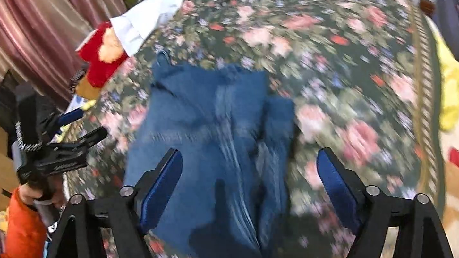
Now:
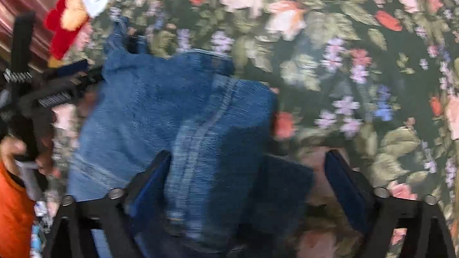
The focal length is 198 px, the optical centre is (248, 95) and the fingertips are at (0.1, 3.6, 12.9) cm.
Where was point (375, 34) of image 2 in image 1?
[330, 48]
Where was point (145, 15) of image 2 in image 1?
[184, 51]
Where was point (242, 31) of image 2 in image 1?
[259, 56]
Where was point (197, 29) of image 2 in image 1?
[230, 58]
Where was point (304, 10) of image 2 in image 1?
[291, 42]
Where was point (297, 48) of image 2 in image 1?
[289, 60]
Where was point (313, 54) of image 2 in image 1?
[297, 62]
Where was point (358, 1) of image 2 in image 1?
[320, 32]
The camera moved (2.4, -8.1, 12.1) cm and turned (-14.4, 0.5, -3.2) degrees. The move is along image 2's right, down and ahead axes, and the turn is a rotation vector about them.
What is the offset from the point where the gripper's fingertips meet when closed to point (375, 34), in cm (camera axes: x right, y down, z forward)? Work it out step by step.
In image 1: (330, 48)
Lens distortion: too large to triangulate
Depth ~ 12.8 cm
Right of the camera ~ 10.1 cm
Down from the camera ~ -4.9 cm
From the fingertips = (right, down, depth) - fingertips = (10.1, -4.9, 12.8) - (0.1, 3.6, 12.9) = (10.0, -8.5, -0.1) cm
Would closing now pinch that exact spot? no
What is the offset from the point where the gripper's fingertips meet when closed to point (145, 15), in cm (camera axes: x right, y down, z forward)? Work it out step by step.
In image 1: (184, 51)
Lens distortion: too large to triangulate
Depth ~ 25.5 cm
Right of the camera ~ -15.9 cm
Down from the camera ~ -12.4 cm
From the fingertips = (right, down, depth) - fingertips = (-15.9, -12.4, 25.5) - (0.1, 3.6, 12.9) = (-16.0, -16.0, 12.6) cm
Would closing now pinch that exact spot? no
